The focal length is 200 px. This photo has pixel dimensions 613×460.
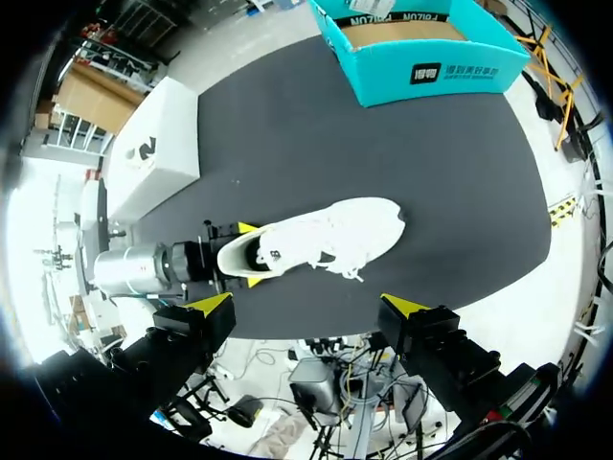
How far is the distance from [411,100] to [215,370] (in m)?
2.20

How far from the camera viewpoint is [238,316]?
0.41m

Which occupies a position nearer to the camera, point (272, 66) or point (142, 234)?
point (272, 66)

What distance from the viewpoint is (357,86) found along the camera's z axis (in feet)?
0.92

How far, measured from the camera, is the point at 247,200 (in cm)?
40.3

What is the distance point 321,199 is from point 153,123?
0.55 metres

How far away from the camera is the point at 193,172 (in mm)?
431

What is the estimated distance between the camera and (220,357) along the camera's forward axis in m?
1.39

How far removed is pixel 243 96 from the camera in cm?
41.8

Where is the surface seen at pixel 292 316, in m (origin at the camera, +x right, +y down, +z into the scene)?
(-0.030, 0.179, 0.372)

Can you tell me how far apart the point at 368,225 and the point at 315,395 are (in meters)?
1.04

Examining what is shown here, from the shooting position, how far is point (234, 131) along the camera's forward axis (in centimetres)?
42.1

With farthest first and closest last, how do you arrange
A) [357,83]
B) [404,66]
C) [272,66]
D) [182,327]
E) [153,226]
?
1. [153,226]
2. [272,66]
3. [357,83]
4. [404,66]
5. [182,327]

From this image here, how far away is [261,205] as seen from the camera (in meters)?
0.39

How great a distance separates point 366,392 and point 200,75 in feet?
10.43

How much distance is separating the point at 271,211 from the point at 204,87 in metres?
2.13

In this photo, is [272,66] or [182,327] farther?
[272,66]

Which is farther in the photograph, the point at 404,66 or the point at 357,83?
the point at 357,83

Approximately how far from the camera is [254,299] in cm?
39.7

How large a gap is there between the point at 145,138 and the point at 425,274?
809 millimetres

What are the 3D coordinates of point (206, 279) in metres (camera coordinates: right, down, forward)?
(-0.181, 0.095, 0.320)

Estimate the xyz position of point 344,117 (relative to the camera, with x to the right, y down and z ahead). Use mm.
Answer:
(69, -207, 345)

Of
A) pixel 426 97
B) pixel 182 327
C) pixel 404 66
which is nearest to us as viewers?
pixel 182 327
